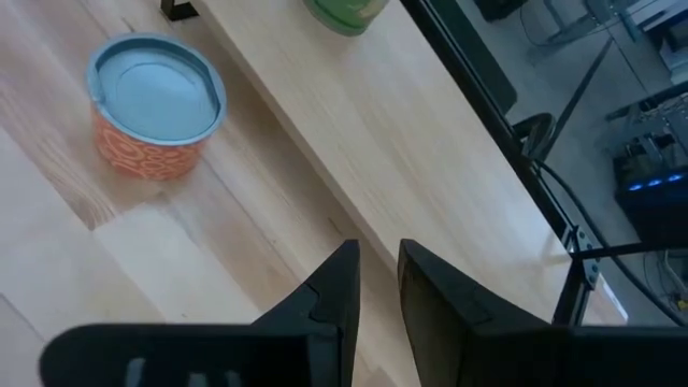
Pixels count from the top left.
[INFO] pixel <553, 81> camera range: 8 ft
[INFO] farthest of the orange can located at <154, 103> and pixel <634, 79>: Pixel <634, 79>
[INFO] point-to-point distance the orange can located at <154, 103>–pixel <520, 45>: 8 ft
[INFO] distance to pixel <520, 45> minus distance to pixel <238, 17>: 6 ft
